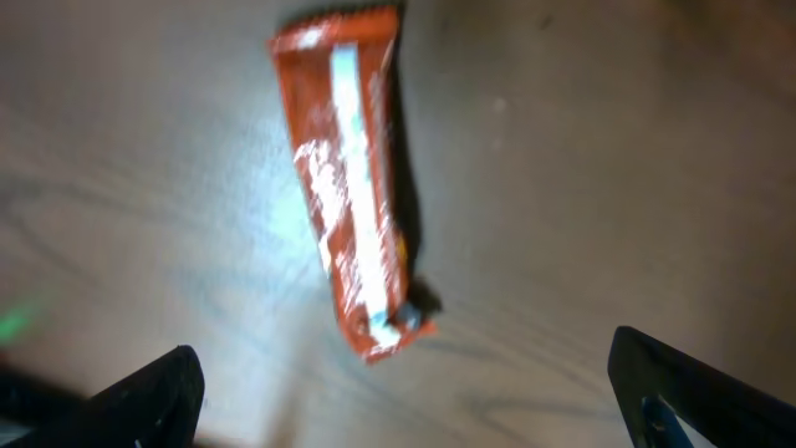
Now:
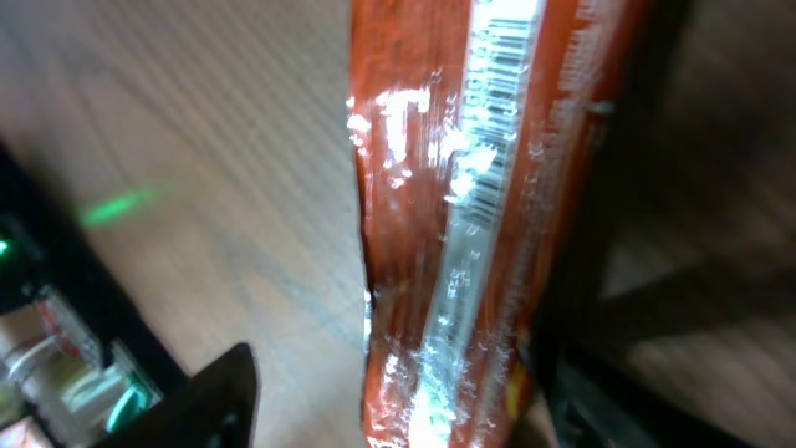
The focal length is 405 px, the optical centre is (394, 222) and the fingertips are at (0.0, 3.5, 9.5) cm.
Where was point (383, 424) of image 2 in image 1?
[350, 308]
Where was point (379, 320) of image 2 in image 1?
[331, 251]
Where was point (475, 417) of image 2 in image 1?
[387, 268]
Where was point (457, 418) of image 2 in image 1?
[385, 276]
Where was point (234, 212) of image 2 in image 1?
[198, 250]
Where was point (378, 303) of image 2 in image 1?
[327, 242]
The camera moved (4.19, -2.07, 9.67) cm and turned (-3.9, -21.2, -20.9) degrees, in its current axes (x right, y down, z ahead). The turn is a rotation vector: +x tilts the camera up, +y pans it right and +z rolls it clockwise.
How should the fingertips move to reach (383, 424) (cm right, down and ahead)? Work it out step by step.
In image 1: (350, 308)
Lens distortion: small
Without the rotation = (350, 308) rotated by (3.9, 21.2, 20.9) degrees = (475, 287)
Shift in y = 287 - 424 = -137 px
Pixels from centre = 287 - 222 = 65 px
Depth = (focal length · move down - pixels from centre · move ahead) / shift = (405 · (-2.07) - 65 · 9.67) / (-137) = (-838.35 - 628.55) / (-137) = -1466.9 / (-137) = 10.7 cm
Right of the camera = (x - centre x) · depth / focal length = (383 - 394) · 10.7 / 405 = -0.3 cm
Down from the camera = (y - centre y) · depth / focal length = (424 - 222) · 10.7 / 405 = 5.3 cm
From the fingertips = (right, down, depth) - fingertips = (-0.3, 5.3, 10.7) - (0.0, 3.5, 9.5) = (-0.3, 1.8, 1.2) cm
Would closing now pinch that exact spot? no
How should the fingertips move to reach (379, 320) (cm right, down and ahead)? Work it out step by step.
In image 1: (331, 251)
Lens distortion: small
Without the rotation = (331, 251) rotated by (3.9, 21.2, 20.9) degrees = (478, 227)
Shift in x = 478 - 379 = 99 px
Pixels from centre = 478 - 394 = 84 px
Depth = (focal length · move right - pixels from centre · move ahead) / shift = (405 · 4.19 - 84 · 9.67) / 99 = (1696.95 - 812.28) / 99 = 884.67 / 99 = 8.9 cm
Right of the camera = (x - centre x) · depth / focal length = (379 - 394) · 8.9 / 405 = -0.3 cm
Down from the camera = (y - centre y) · depth / focal length = (320 - 222) · 8.9 / 405 = 2.2 cm
From the fingertips = (right, down, depth) - fingertips = (-0.3, 2.2, 8.9) - (0.0, 3.5, 9.5) = (-0.3, -1.3, -0.6) cm
Would closing now pinch that exact spot? maybe
